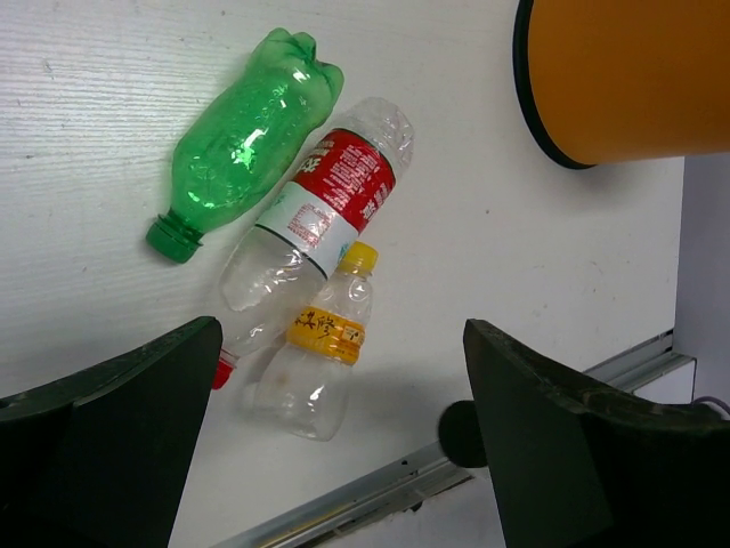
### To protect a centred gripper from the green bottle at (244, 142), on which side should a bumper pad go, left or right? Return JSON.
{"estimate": "left"}

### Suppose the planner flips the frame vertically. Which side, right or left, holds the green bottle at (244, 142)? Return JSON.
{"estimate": "left"}

